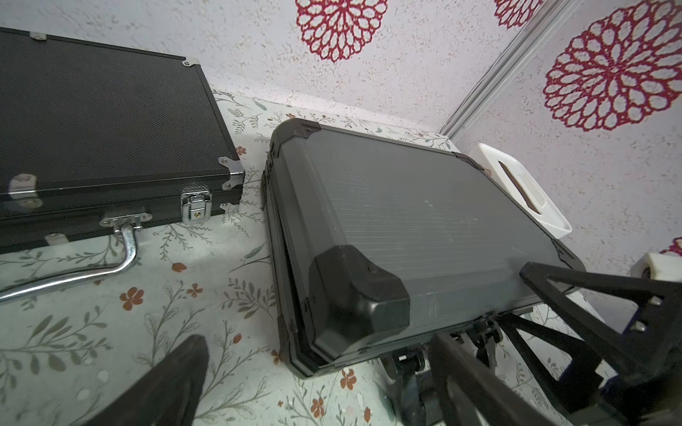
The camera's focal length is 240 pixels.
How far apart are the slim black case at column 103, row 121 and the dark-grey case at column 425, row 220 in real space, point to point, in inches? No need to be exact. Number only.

11

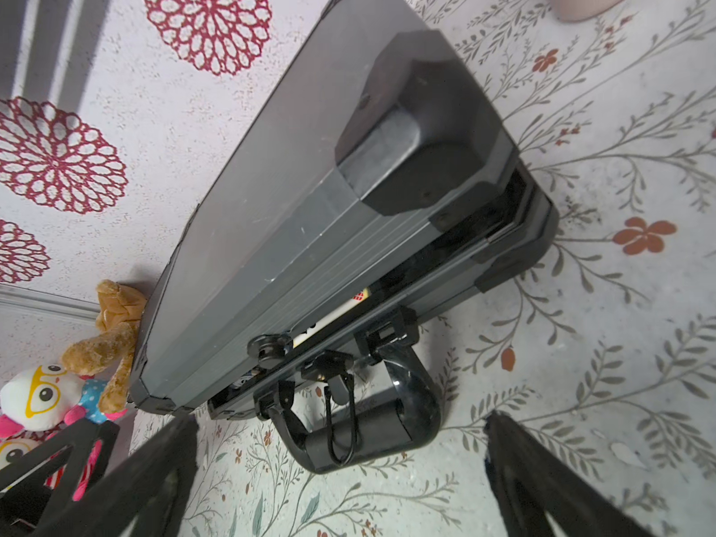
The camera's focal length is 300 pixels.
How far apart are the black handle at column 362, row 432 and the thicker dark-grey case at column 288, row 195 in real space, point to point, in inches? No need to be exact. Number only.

6

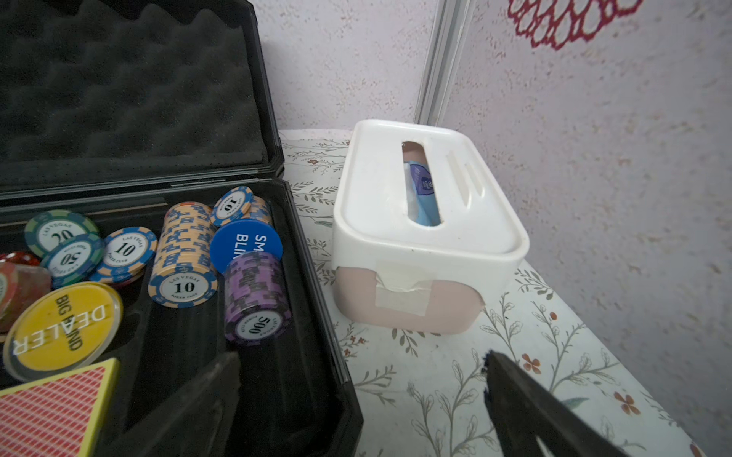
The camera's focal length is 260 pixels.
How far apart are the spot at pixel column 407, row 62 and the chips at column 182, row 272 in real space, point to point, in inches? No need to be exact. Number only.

18

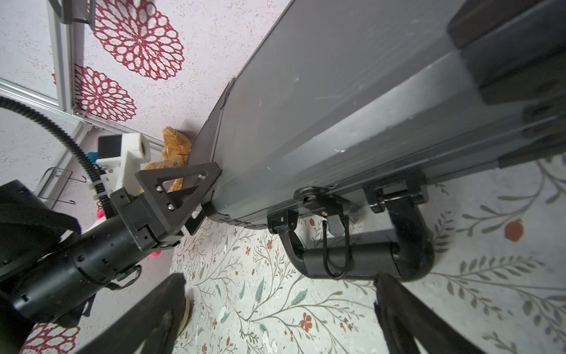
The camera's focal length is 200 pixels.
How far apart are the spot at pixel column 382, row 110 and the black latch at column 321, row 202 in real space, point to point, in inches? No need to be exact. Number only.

3

